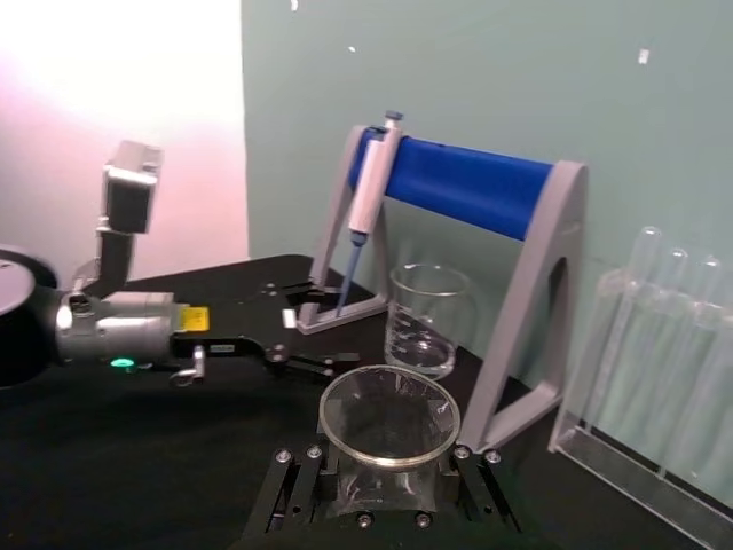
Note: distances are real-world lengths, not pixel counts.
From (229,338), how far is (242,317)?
23 millimetres

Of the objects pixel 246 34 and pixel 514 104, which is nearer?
pixel 514 104

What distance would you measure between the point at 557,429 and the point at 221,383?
1.147 ft

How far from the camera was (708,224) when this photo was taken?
0.366m

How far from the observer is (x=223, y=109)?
3.186 feet

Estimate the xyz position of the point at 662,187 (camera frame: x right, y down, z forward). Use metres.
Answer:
(0.259, -0.076, 0.387)

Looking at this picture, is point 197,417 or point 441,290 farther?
point 441,290

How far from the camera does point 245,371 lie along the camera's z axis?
0.519 metres

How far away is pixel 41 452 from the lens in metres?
0.390

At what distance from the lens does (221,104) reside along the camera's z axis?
96.4 cm

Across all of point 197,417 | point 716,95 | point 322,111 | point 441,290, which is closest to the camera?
point 716,95

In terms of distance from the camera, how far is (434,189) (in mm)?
462

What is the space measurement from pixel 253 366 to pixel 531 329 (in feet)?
1.072

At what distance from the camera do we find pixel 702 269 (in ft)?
1.082

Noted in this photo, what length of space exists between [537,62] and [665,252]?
0.231 m

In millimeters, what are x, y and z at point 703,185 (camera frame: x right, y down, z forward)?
(277, -73, 363)

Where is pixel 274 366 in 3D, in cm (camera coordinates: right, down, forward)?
(-7.1, 7.2, 35.6)

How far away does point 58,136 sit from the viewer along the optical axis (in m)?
0.834

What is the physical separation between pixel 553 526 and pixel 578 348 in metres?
0.197

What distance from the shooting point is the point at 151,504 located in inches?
13.77

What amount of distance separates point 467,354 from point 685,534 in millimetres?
283

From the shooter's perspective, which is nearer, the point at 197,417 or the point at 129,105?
the point at 197,417

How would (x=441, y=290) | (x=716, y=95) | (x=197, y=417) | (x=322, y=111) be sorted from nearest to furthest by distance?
1. (x=716, y=95)
2. (x=197, y=417)
3. (x=441, y=290)
4. (x=322, y=111)
